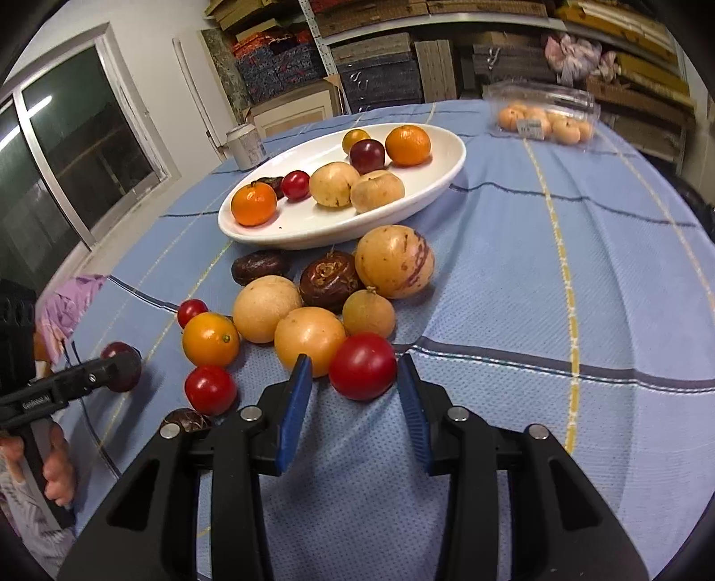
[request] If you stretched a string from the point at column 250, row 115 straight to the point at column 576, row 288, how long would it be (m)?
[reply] Approximately 1.78 metres
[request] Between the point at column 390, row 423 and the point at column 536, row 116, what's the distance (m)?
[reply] Approximately 0.42 metres
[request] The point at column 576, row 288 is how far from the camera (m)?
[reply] Approximately 0.13 metres
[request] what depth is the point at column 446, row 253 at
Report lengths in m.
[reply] Approximately 0.18 metres
